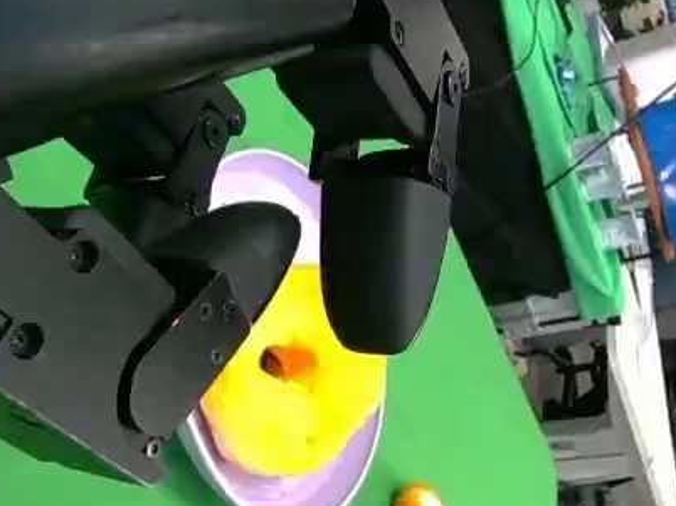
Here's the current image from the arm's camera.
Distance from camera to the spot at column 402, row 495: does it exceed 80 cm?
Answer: No
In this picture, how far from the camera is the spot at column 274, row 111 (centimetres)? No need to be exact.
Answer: 43 cm
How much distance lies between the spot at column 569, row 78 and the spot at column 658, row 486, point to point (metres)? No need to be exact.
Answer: 0.88 m
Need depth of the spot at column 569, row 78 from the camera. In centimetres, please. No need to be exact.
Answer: 103 cm
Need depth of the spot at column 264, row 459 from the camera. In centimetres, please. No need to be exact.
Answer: 30 cm
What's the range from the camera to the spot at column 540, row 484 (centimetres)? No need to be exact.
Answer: 73 cm
